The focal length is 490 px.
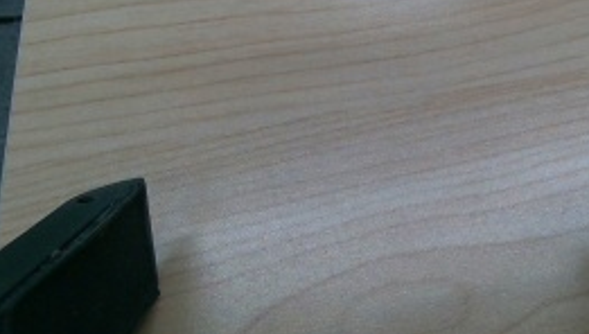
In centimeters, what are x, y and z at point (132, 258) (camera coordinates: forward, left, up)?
(8.1, 2.5, -1.5)

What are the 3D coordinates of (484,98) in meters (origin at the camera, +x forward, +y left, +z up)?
(0.113, -0.045, 0.016)

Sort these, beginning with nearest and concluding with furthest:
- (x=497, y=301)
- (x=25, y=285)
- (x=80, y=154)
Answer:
(x=25, y=285) < (x=497, y=301) < (x=80, y=154)

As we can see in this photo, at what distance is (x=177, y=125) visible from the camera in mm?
118

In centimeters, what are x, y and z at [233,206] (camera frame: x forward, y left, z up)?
(10.8, 1.3, -0.9)

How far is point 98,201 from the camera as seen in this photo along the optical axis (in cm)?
8.0

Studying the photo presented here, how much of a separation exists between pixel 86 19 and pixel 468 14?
100 mm

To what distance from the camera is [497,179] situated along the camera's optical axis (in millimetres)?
104

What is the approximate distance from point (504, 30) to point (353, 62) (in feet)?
0.132

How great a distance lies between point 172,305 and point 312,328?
28 millimetres

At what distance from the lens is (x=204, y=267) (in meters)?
0.103

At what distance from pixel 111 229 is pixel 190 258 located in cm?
3.1

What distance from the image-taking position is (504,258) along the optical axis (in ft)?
0.316

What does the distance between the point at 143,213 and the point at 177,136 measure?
35 mm

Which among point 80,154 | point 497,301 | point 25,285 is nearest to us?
point 25,285

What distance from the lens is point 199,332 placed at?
98 mm

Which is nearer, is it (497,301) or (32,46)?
(497,301)

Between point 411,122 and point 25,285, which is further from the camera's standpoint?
point 411,122

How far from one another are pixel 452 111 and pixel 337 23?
38 mm

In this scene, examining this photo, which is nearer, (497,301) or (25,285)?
(25,285)

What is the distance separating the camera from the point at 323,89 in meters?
0.119

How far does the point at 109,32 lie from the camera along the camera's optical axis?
0.133 metres

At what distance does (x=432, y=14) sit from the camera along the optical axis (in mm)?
125
